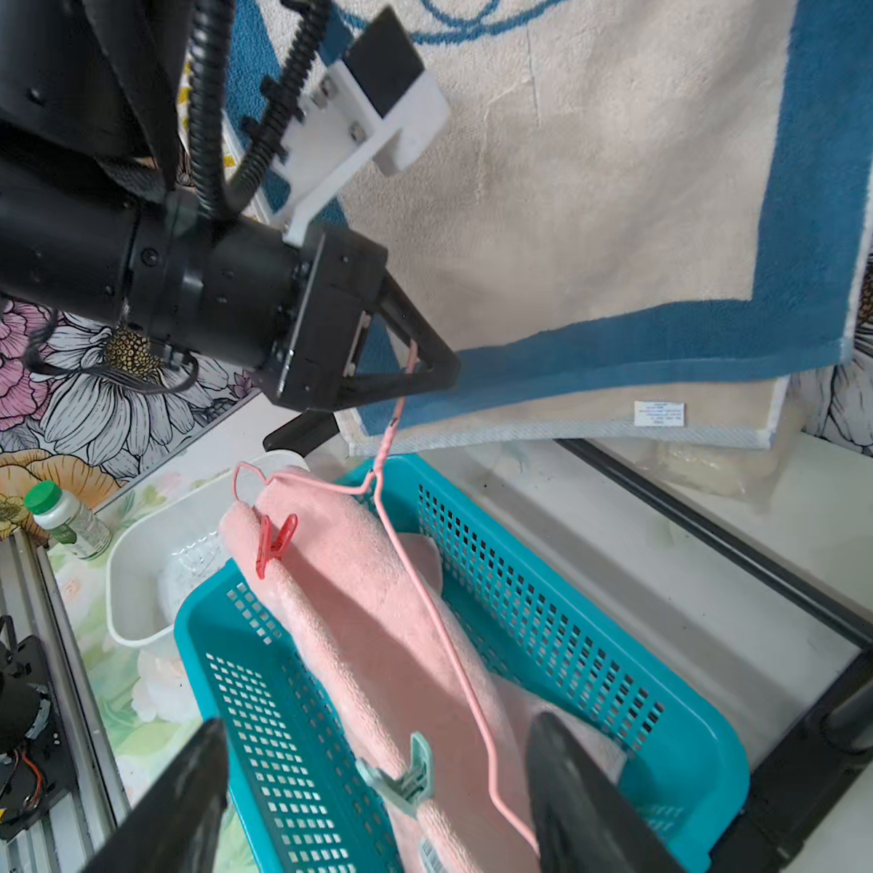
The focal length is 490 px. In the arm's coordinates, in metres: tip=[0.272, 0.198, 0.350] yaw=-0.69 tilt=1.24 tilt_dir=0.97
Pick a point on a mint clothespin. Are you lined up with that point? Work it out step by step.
Mint clothespin: pixel (422, 770)
Spot straight below the gripper: below the image
Error right in the image ≈ -0.030 m
Error up in the image ≈ 0.043 m
Image right, in the arm's axes = (cos(yaw), sin(yaw)) = (cos(-0.69), sin(-0.69)) = (0.771, -0.637)
Image up, in the arm's axes = (-sin(yaw), cos(yaw)) = (0.637, 0.771)
Move = error right × image right + error up × image up = -0.030 × (0.771, -0.637) + 0.043 × (0.637, 0.771) = (0.004, 0.052) m
Target = tip + move = (0.272, 0.198) + (0.004, 0.052) = (0.276, 0.250) m
Distance to move = √(0.004² + 0.052²) = 0.052 m
Lined up (within 0.02 m)? 0.052 ≥ 0.02, so no
